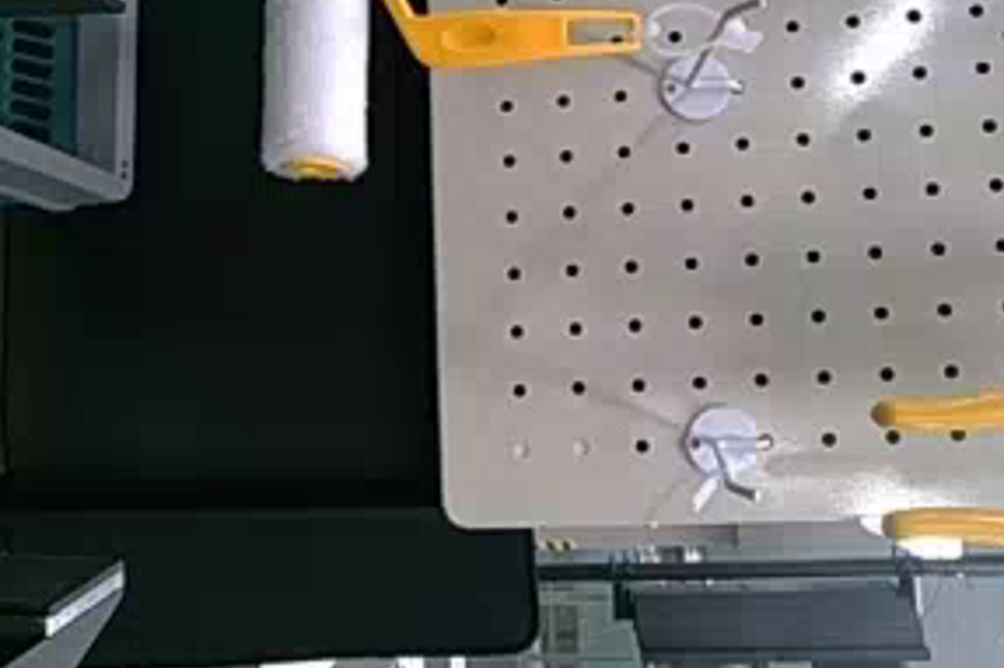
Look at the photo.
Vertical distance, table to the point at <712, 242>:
4 cm.
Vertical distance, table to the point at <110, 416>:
0 cm.
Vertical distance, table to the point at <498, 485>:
4 cm.
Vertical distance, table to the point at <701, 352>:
4 cm.
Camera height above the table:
41 cm.
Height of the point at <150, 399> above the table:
0 cm.
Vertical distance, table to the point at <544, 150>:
3 cm.
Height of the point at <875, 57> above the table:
4 cm.
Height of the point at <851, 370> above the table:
4 cm.
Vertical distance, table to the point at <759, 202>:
4 cm.
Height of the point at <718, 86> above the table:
4 cm.
